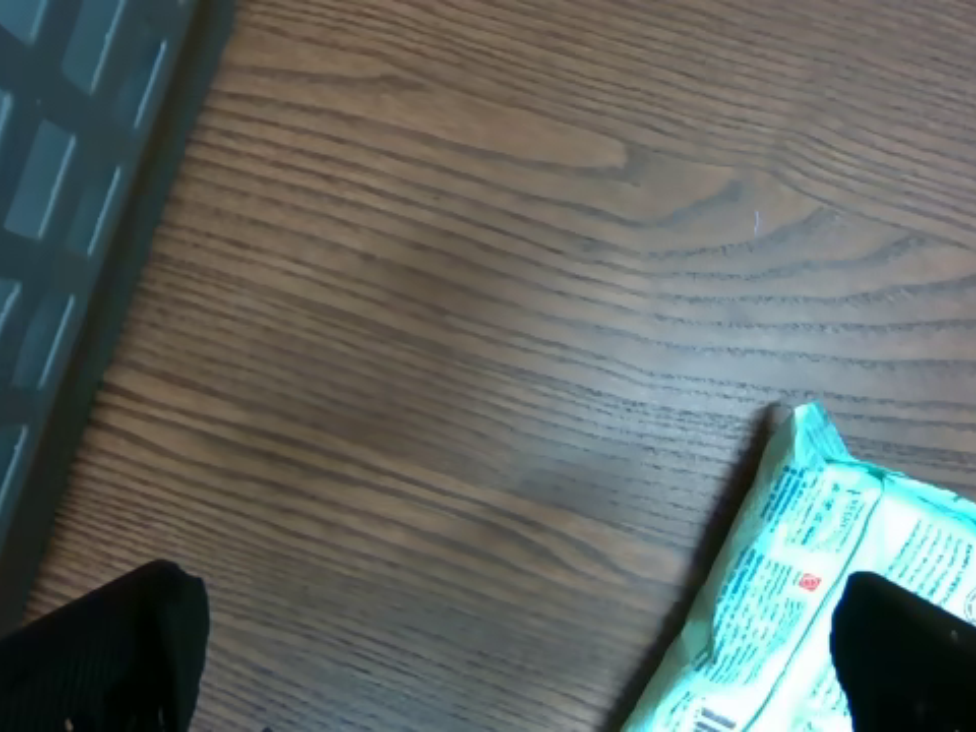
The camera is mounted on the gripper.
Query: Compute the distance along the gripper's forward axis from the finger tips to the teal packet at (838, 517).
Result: 7.6 centimeters
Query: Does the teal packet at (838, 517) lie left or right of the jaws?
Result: right
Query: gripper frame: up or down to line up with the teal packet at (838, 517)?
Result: down
